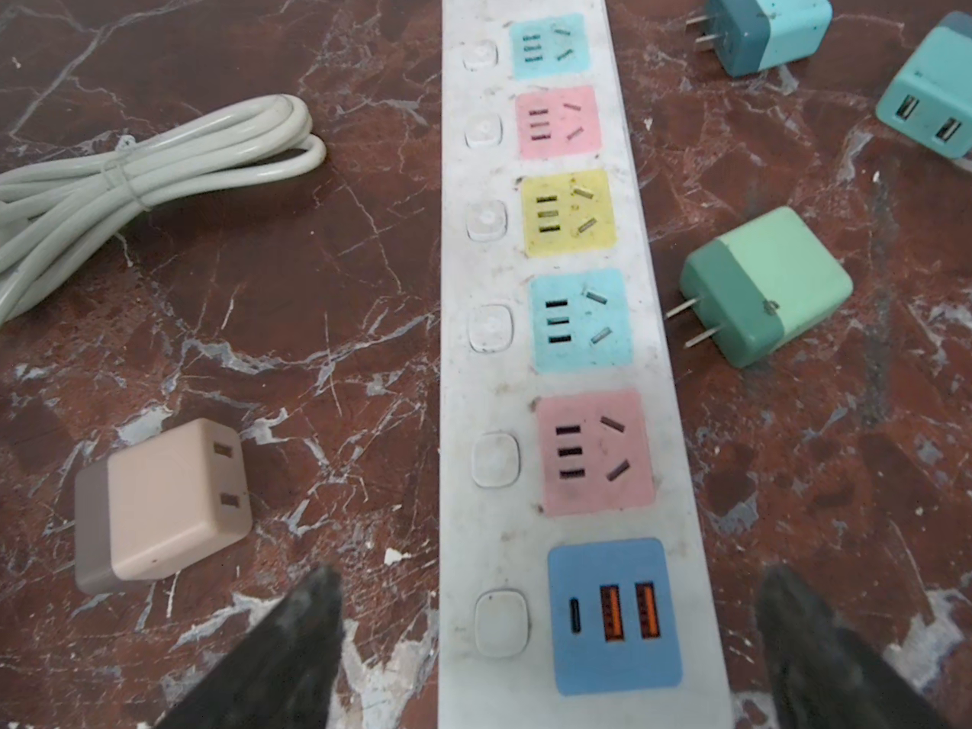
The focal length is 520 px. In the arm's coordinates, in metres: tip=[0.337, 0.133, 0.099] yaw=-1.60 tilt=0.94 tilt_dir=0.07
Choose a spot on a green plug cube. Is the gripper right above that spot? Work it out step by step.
Green plug cube: at (765, 287)
Spot straight below the gripper: (565, 583)
Offset right in the picture ≈ 0.074 m
Offset up in the picture ≈ 0.086 m
Picture right, in the arm's axes = (cos(yaw), sin(yaw)) = (cos(-1.60), sin(-1.60)) = (-0.029, -1.000)
Picture up, in the arm's axes = (-sin(yaw), cos(yaw)) = (1.000, -0.029)
Move = offset right * picture right + offset up * picture up = 0.074 * (-0.029, -1.000) + 0.086 * (1.000, -0.029) = (0.084, -0.076) m
Target = tip + move = (0.337, 0.133) + (0.084, -0.076) = (0.421, 0.057) m
Distance to move = sqrt(0.084^2 + (-0.076)^2) = 0.113 m
Lined up (within 0.02 m)? 0.113 >= 0.02, so no
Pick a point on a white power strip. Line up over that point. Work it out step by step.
White power strip: at (548, 325)
Spot straight below the gripper: (565, 583)
Offset right in the picture ≈ -0.004 m
Offset up in the picture ≈ 0.074 m
Picture right, in the arm's axes = (cos(yaw), sin(yaw)) = (cos(-1.60), sin(-1.60)) = (-0.029, -1.000)
Picture up, in the arm's axes = (-sin(yaw), cos(yaw)) = (1.000, -0.029)
Move = offset right * picture right + offset up * picture up = -0.004 * (-0.029, -1.000) + 0.074 * (1.000, -0.029) = (0.074, 0.002) m
Target = tip + move = (0.337, 0.133) + (0.074, 0.002) = (0.411, 0.135) m
Distance to move = sqrt(0.074^2 + 0.002^2) = 0.074 m
Lined up before the move (within 0.02 m)? 0.074 >= 0.02, so no
